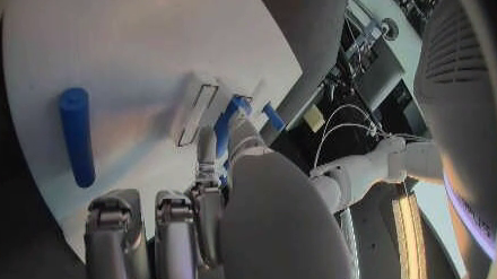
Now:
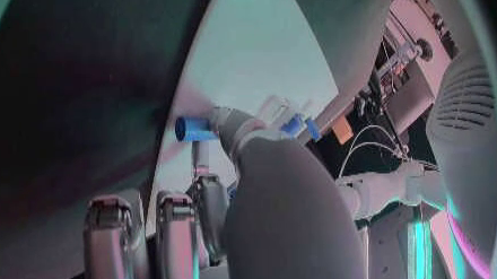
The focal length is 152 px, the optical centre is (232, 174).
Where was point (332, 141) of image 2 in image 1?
[304, 131]
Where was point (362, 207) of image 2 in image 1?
[342, 195]
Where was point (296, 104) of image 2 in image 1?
[243, 88]
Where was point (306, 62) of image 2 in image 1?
[238, 18]
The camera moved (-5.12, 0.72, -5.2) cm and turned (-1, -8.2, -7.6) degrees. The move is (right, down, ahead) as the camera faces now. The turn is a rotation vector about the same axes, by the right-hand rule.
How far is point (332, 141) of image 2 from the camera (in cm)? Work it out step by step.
Same point in image 1: (304, 131)
Lens distortion: too large to triangulate
Depth by eye ≈ 241.0 cm
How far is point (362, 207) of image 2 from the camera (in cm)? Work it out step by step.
Same point in image 1: (342, 195)
Lens distortion: too large to triangulate
Depth by eye ≈ 34.8 cm
